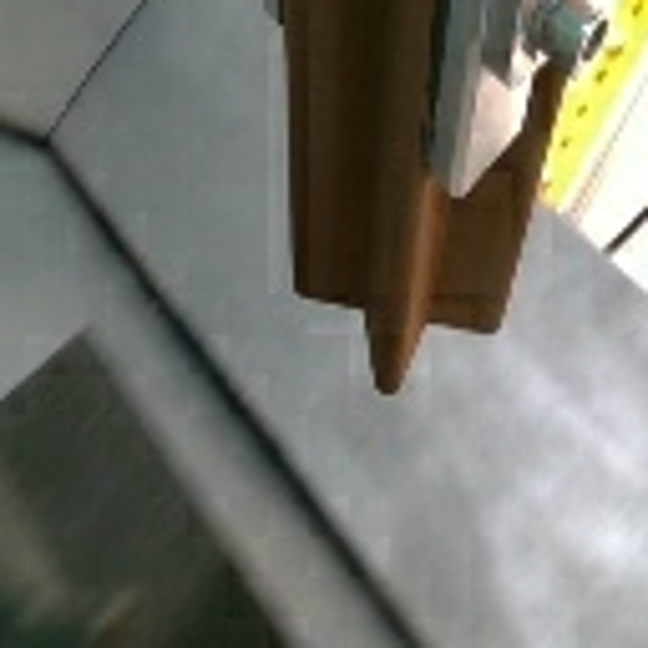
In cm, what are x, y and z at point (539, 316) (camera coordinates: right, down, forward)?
(11.1, -0.3, 40.8)

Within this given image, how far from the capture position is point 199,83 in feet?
1.618

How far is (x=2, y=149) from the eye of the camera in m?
0.433

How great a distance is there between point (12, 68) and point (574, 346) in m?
0.329

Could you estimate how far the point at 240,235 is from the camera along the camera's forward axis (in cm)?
43.0

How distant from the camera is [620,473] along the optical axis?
36.4 centimetres

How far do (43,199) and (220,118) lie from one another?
0.113 metres

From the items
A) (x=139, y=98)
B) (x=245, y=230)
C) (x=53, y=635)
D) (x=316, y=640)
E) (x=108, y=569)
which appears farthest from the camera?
(x=139, y=98)

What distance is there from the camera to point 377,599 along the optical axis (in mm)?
338

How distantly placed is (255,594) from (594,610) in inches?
6.89

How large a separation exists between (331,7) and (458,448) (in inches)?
10.06

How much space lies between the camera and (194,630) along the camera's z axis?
21.5 centimetres

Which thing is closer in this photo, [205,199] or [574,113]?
[205,199]

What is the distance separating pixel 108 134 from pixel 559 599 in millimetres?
313

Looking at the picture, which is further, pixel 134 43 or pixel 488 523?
pixel 134 43

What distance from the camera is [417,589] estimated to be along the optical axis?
0.335 m

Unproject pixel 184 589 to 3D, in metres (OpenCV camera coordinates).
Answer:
(-0.037, 0.053, 0.220)

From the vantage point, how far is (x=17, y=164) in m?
0.433

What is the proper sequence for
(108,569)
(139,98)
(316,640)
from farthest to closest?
(139,98) > (316,640) > (108,569)

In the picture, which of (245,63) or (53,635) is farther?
(245,63)

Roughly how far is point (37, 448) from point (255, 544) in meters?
0.103

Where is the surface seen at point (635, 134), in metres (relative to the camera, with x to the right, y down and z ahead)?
(0.211, -0.097, 0.528)

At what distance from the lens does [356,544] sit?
34.5 cm
